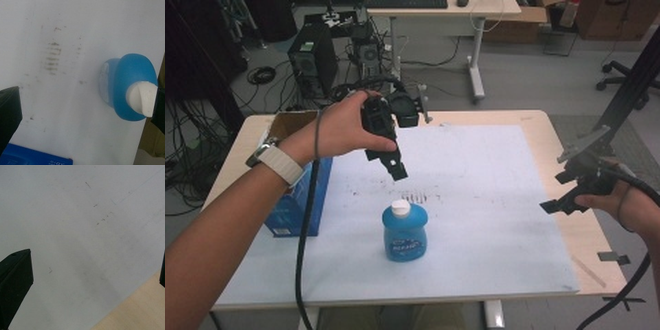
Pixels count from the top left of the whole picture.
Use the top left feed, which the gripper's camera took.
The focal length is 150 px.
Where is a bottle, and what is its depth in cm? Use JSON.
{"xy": [128, 91], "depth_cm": 15.8}
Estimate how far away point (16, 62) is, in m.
0.34
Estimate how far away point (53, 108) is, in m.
0.35
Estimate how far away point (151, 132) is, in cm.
47.8
